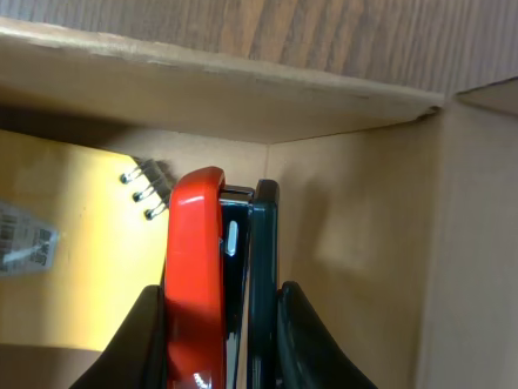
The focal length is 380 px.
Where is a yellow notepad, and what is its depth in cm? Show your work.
Position in the image: (55, 252)
Opposite edges: (37, 344), (75, 145)
Apparent size = sqrt((75 - 37)**2 + (344 - 145)**2) = 203 px
Actual size ~ 8.0 cm
Depth = focal length * actual size / apparent size = 380 * 8.0 / 203 = 15.0 cm
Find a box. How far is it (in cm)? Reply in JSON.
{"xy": [436, 236], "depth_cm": 8.7}
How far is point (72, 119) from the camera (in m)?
0.156
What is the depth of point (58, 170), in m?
0.147
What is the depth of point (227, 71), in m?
0.067
